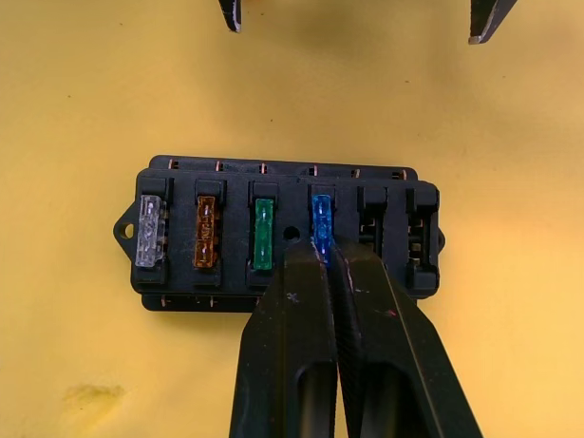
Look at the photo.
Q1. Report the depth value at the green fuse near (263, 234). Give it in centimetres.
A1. 10.8 cm

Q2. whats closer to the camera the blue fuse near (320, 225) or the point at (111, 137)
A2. the blue fuse near (320, 225)

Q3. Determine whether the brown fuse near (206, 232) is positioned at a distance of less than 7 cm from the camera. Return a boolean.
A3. false

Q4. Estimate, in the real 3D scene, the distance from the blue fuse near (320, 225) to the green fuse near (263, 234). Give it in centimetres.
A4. 1.7 cm

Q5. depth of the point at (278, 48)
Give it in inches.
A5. 5.4 in

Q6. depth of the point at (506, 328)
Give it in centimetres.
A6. 14.1 cm

